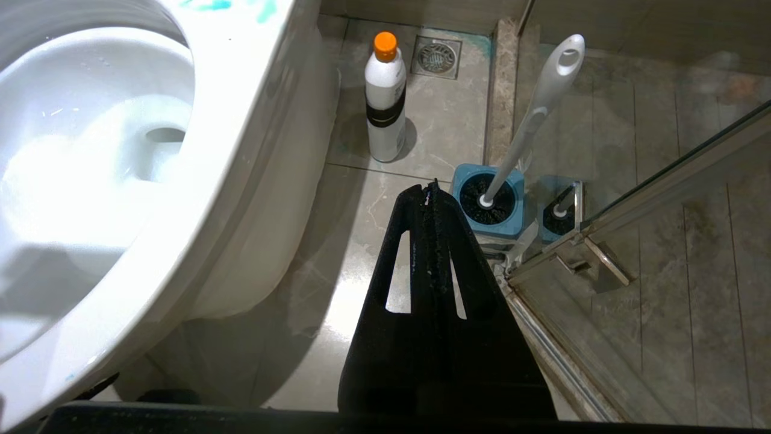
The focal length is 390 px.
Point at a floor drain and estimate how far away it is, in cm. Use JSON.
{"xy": [437, 56], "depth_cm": 84.3}
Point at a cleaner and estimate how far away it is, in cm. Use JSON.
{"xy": [383, 102], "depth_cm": 57.6}
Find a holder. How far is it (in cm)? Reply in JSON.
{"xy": [488, 201], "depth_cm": 56.2}
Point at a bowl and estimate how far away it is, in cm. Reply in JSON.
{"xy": [241, 120], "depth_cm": 32.1}
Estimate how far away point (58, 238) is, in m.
0.43
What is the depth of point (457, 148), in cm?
76.9
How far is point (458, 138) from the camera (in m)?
0.78
